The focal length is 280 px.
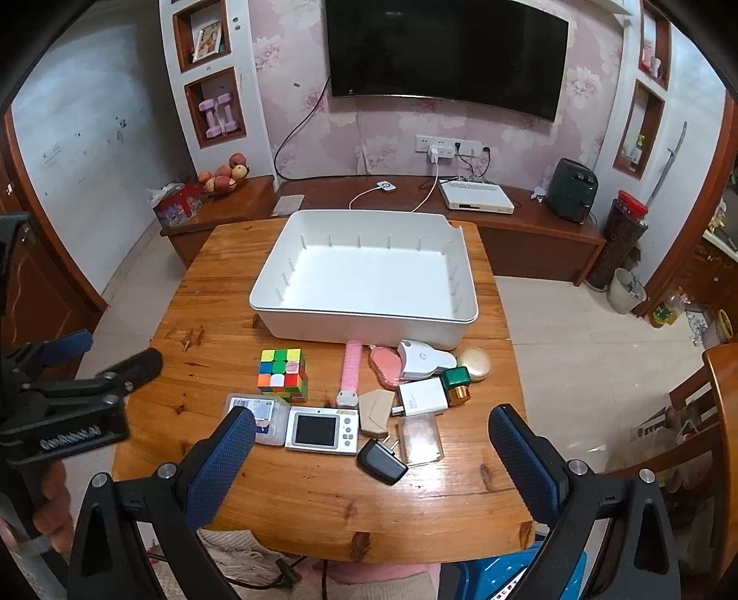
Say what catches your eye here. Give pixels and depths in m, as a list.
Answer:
- white bin (364, 318): 0.356 m

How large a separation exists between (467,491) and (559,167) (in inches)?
57.99

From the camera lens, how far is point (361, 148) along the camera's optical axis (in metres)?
1.209

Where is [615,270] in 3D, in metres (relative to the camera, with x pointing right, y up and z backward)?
(1.417, 0.325, -1.205)

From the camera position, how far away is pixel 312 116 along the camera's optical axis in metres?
1.056

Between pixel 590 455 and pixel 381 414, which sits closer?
pixel 381 414

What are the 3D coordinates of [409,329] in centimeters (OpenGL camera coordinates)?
(4.6, -0.5, -37.1)

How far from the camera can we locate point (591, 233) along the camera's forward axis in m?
1.105

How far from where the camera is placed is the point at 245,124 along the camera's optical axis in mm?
975

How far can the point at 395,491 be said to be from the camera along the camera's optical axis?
0.301 m

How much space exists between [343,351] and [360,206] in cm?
92.4

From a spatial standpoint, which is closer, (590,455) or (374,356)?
(374,356)

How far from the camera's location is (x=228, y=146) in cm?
105.2

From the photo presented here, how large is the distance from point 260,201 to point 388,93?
0.741 meters

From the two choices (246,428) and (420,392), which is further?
(420,392)

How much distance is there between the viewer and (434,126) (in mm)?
1090

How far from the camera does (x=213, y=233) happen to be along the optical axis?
61.4 centimetres

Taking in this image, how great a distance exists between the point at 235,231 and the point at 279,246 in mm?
262
